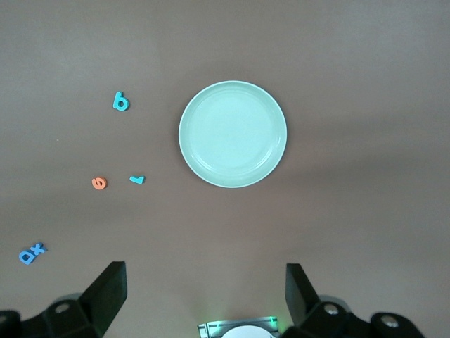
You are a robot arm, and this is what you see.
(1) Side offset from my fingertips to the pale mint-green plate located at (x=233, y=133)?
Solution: Right: 2.8 centimeters.
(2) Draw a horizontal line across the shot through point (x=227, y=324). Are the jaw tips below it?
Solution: No.
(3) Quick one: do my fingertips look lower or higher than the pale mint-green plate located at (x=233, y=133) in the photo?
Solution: Lower.
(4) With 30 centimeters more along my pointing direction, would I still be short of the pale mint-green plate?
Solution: Yes.
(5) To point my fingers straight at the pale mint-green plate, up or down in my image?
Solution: Up.
